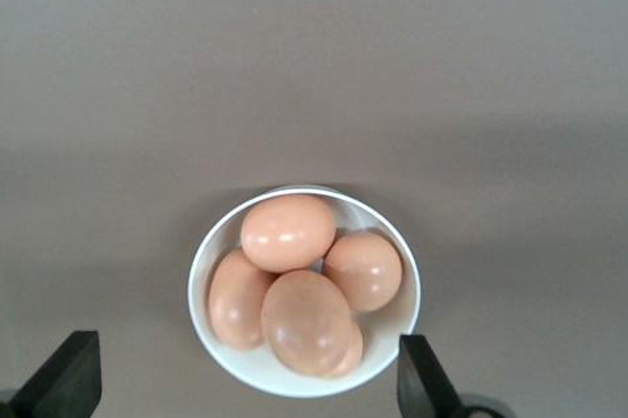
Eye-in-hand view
(1) The brown egg at [305, 316] — how wide is it in reality?
Solution: Approximately 4.2 cm.
(2) closer one? the brown egg at [305, 316] / the bowl
Solution: That's the brown egg.
